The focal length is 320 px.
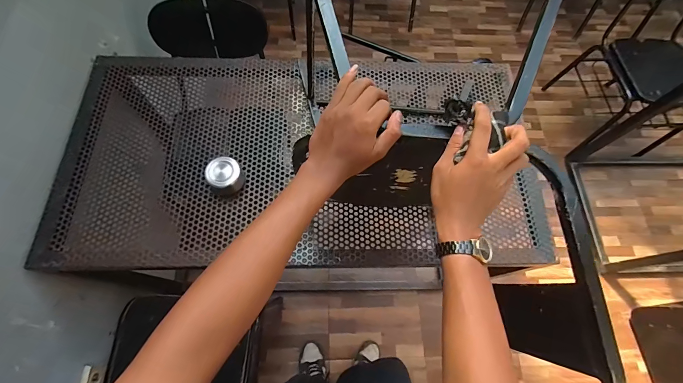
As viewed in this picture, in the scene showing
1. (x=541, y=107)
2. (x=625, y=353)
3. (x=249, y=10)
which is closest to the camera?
(x=249, y=10)

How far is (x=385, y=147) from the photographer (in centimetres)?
39.7

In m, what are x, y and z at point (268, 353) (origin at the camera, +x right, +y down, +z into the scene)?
(-0.294, 0.654, 1.284)

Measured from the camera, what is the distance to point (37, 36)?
2.426 feet

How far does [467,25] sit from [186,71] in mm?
1841

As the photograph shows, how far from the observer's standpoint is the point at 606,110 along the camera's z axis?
1.57 meters

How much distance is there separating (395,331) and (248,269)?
116.2 cm

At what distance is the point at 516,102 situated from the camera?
1.420ft

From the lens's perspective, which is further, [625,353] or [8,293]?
[625,353]

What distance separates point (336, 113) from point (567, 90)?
75.19 inches

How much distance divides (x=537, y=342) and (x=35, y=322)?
102.7 centimetres

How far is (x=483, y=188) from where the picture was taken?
379 mm

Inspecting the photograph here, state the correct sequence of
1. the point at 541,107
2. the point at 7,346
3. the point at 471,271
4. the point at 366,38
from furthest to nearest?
the point at 366,38
the point at 541,107
the point at 7,346
the point at 471,271

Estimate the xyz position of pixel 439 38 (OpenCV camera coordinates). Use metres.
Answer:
(0.628, -0.981, 2.033)

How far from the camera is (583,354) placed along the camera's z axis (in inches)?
16.48

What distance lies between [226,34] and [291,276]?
0.99 meters

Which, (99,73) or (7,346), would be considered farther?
(99,73)

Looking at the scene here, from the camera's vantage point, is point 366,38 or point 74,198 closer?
point 74,198

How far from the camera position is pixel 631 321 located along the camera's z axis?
54.72 inches

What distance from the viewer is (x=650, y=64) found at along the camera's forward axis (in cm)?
172.4

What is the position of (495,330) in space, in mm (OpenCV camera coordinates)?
(156, 140, 321)

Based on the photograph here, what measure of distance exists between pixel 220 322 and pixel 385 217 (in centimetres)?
53.3

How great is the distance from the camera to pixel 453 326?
336mm
